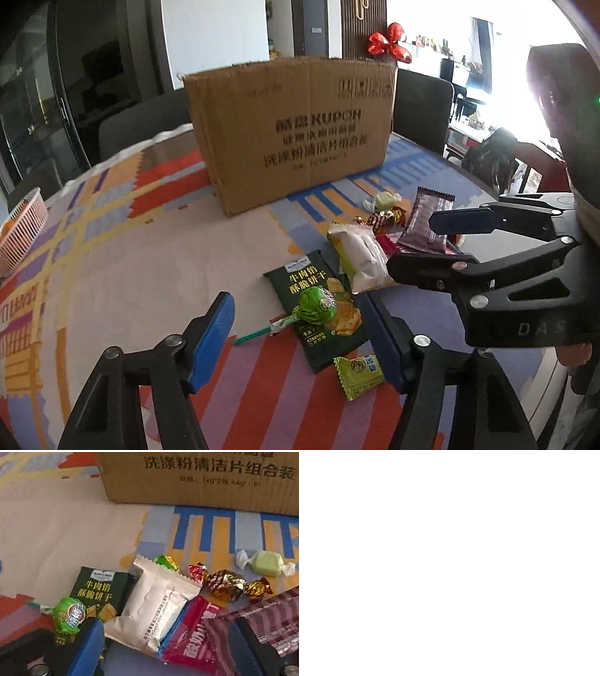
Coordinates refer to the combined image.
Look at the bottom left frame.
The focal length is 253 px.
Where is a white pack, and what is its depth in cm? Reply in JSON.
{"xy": [158, 608], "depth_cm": 15.7}
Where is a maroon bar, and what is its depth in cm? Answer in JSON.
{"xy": [289, 620], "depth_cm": 14.2}
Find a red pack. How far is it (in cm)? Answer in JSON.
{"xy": [195, 638], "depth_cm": 15.1}
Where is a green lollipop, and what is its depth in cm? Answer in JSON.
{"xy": [69, 615], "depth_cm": 15.8}
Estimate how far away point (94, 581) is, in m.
0.197
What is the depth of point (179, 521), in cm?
24.7
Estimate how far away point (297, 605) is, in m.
0.147
